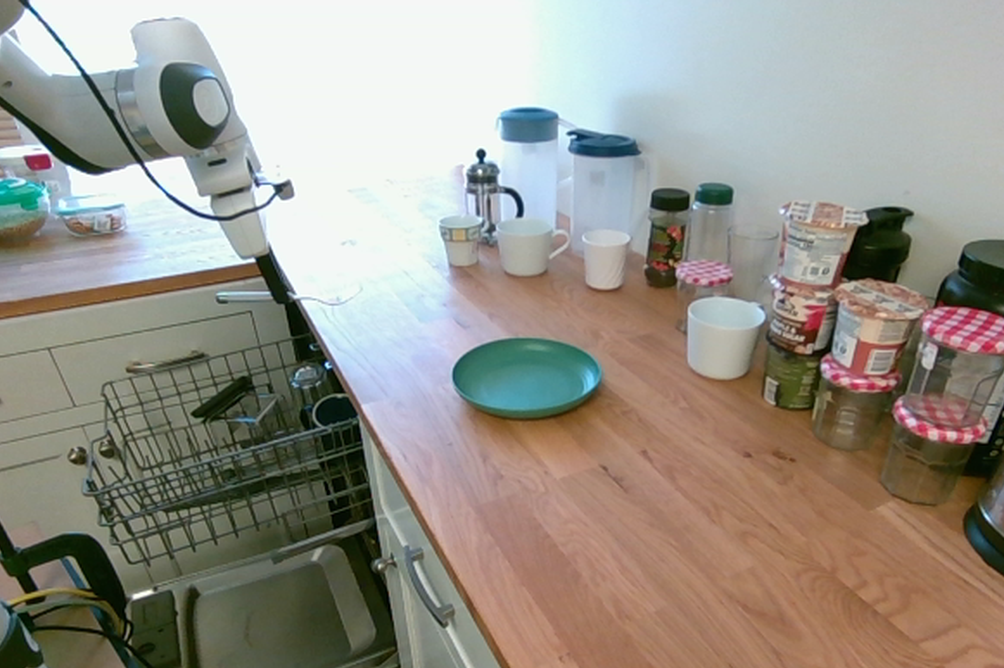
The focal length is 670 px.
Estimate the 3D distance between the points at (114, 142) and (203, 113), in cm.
9.5
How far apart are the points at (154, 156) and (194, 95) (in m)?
0.08
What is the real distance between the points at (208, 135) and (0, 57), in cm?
17.8
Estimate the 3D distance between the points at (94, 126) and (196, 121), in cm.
10.0
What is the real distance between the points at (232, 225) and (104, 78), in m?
0.18
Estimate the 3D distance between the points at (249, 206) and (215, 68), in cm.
15.9
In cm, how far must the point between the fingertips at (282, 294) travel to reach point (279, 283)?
2.5
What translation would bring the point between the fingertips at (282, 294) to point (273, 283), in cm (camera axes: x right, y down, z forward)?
-0.2, -1.0, -2.5
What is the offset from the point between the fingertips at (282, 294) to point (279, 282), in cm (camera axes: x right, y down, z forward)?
0.5, -1.3, -2.4
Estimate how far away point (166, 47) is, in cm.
71.6
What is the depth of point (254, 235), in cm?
81.1
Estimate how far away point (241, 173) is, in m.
0.79
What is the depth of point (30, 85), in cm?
64.2
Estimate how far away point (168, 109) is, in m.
0.69
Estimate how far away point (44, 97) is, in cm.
66.1
